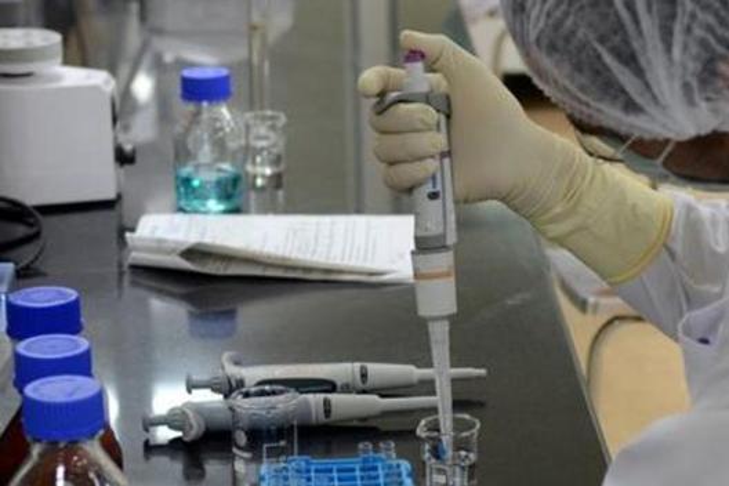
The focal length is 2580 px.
From the camera, how far is the point at (x=234, y=222)? About 7.9 feet
Where along the depth axis is the clear bottle with green liquid at (x=209, y=145), counting from the camera? About 8.2 feet
quick q: the point at (x=29, y=147) under 3.9 feet from the cam? No
Give me the range from the camera to the paper document at (x=276, y=245). About 7.7 feet
